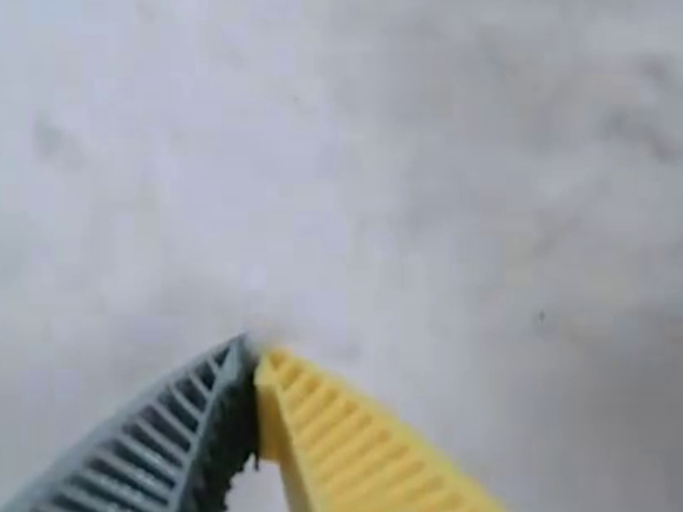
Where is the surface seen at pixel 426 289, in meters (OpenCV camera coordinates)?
(0.018, 0.007, 0.159)

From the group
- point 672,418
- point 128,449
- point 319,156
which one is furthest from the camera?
point 319,156

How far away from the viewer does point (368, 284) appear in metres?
0.160

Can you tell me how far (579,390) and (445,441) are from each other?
0.092 ft

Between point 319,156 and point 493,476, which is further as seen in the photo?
point 319,156

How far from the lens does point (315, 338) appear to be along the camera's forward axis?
0.519 ft

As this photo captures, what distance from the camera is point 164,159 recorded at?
6.80 inches

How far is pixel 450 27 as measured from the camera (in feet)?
0.574

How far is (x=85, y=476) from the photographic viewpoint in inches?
3.56

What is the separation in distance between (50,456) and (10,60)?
9.9 centimetres

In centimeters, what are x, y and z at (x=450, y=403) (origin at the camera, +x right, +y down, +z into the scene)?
(2.1, 2.9, 15.3)

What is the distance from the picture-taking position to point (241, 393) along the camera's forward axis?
118 millimetres

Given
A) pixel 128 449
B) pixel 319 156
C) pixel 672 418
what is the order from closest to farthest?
pixel 128 449 < pixel 672 418 < pixel 319 156

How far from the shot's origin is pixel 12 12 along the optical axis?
18.8cm

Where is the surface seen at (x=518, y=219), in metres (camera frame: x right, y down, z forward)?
(0.037, -0.008, 0.161)

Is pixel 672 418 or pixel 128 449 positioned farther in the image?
pixel 672 418

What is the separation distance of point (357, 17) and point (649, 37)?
66 millimetres

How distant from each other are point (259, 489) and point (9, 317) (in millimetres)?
68

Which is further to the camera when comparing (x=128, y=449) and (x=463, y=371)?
(x=463, y=371)

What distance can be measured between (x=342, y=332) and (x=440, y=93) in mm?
59

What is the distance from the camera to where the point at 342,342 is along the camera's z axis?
0.518ft

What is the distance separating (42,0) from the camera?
18.8cm

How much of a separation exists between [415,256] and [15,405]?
0.092 metres
